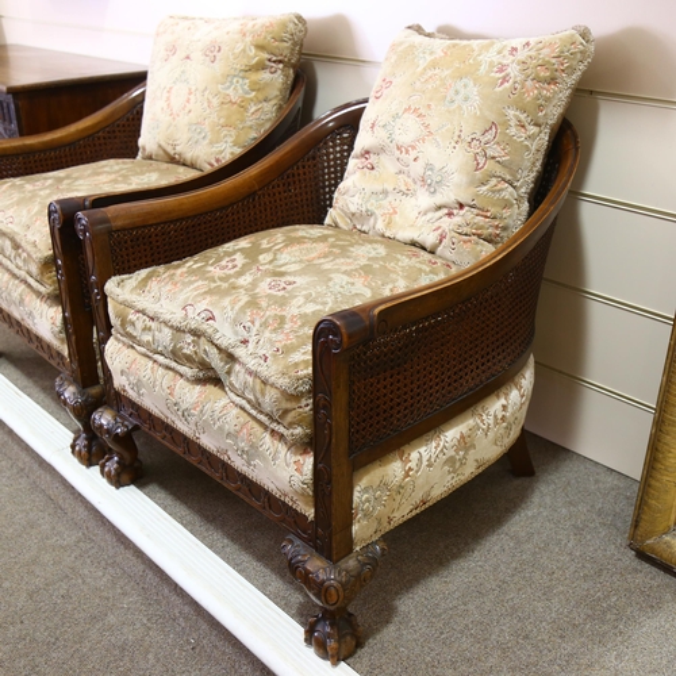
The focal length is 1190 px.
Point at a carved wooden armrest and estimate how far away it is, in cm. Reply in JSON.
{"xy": [226, 203], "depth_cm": 230.1}
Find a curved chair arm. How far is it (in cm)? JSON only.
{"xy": [426, 353], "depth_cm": 186.1}
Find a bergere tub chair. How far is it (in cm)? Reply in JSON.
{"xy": [346, 303], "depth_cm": 192.2}
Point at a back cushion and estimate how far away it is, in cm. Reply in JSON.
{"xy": [459, 139], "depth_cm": 208.4}
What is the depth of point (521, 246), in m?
1.936
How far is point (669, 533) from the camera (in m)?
2.123
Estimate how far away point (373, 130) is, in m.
2.223
